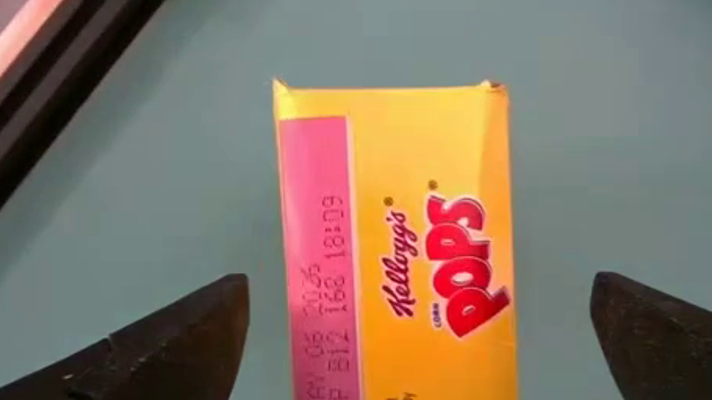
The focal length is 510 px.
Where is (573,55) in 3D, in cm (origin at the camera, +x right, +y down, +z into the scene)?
(9.2, -6.1, 21.2)

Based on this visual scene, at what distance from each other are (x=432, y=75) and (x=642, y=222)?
110 millimetres

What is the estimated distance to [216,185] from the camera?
209 millimetres

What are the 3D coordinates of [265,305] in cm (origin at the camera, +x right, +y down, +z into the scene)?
(-3.7, 4.3, 20.8)

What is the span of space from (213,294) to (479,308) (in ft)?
0.171

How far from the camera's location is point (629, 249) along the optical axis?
21.0 cm

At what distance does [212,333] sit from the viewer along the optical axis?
0.291 ft

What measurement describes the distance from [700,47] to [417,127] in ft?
0.598

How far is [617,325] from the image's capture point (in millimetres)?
94

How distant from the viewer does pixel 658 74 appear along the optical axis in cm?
21.2

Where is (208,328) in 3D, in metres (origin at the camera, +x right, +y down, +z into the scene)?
(-0.025, 0.022, 0.087)

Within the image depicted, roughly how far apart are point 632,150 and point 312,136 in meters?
0.167

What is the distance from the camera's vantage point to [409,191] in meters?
0.103

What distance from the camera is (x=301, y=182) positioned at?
4.08 inches

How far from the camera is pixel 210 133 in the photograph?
21.0cm

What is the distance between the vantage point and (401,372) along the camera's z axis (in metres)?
0.101

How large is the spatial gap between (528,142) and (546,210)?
0.097ft

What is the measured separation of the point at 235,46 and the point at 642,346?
0.599ft
